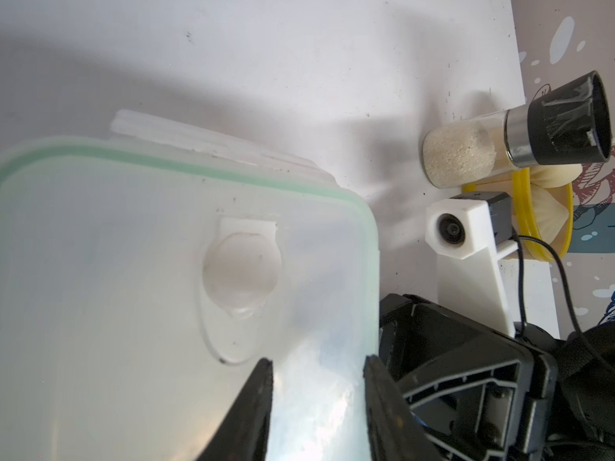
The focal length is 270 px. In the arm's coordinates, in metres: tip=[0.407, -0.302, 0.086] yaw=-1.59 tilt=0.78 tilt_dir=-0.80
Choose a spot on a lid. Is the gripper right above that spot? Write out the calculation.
Lid: at (568, 116)
Going straight down, the gripper lands at: (295, 356)
Gap right in the picture: about 0.200 m
Gap up in the picture: about 0.122 m
Picture right, in the arm's axes = (cos(yaw), sin(yaw)) = (cos(-1.59), sin(-1.59)) = (-0.019, -1.000)
Picture up, in the arm's axes = (-sin(yaw), cos(yaw)) = (1.000, -0.019)
Move = gap right * picture right + gap up * picture up = 0.200 * (-0.019, -1.000) + 0.122 * (1.000, -0.019) = (0.118, -0.202) m
Goal = tip + move = (0.407, -0.302) + (0.118, -0.202) = (0.525, -0.504) m
Distance to move = sqrt(0.118^2 + (-0.202)^2) = 0.234 m
Lined up (within 0.02 m)? 0.234 >= 0.02, so no
